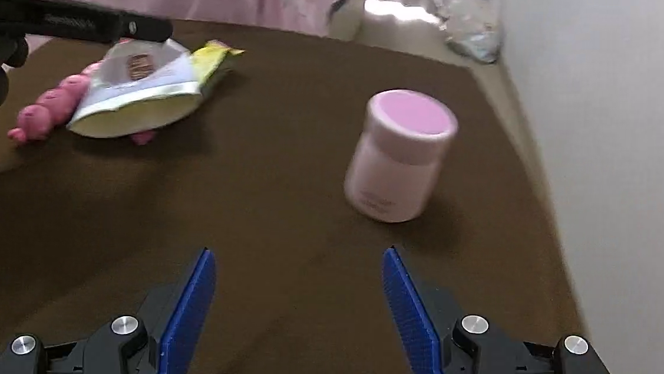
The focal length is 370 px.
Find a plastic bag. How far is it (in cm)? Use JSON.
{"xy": [465, 15], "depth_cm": 147.0}
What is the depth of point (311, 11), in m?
0.626
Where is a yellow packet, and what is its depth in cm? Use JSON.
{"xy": [215, 59], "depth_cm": 29.7}
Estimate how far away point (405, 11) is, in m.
1.992
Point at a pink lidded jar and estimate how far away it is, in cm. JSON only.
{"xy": [395, 158], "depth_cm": 19.2}
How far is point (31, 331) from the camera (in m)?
0.132
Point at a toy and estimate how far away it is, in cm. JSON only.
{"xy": [54, 105], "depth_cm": 23.8}
